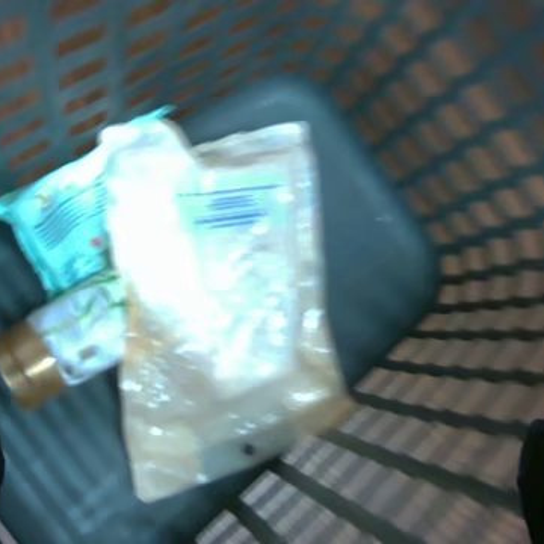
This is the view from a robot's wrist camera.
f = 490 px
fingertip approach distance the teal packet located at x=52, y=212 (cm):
20.0
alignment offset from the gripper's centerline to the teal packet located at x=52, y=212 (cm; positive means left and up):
(+11.7, -2.1)
